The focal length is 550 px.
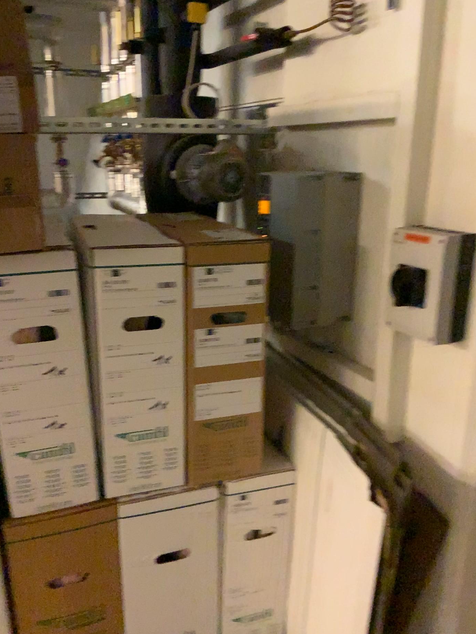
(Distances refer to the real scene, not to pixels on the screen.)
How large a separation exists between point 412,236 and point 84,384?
79 cm

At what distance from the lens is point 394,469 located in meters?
1.28

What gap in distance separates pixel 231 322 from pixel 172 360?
17 centimetres

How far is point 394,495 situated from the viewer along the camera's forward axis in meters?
1.17

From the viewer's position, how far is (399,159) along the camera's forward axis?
127 cm

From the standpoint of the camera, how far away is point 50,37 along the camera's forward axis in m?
3.58

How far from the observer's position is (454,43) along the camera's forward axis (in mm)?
1131

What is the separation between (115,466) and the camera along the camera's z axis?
1324mm

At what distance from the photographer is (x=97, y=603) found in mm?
1385

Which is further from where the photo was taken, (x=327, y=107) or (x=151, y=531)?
(x=327, y=107)

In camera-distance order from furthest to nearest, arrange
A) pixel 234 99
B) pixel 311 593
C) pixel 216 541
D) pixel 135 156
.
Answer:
1. pixel 135 156
2. pixel 234 99
3. pixel 216 541
4. pixel 311 593

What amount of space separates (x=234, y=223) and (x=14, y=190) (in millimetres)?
840

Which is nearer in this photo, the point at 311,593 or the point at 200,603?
the point at 311,593

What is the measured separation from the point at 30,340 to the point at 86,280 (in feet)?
0.57

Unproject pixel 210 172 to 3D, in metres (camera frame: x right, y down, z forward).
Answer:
(-0.08, -0.45, 1.72)

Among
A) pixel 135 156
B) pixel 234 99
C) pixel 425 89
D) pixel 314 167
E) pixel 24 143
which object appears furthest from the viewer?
pixel 135 156

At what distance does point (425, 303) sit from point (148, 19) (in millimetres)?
1392

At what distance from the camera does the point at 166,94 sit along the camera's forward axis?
1950mm

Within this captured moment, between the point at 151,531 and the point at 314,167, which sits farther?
the point at 314,167

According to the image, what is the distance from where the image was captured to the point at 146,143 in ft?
9.56

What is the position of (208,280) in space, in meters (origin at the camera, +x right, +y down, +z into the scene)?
(-0.07, -0.08, 1.26)

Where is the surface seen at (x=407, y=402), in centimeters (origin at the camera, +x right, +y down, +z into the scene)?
(44, 22, 144)

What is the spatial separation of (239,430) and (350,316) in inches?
17.8
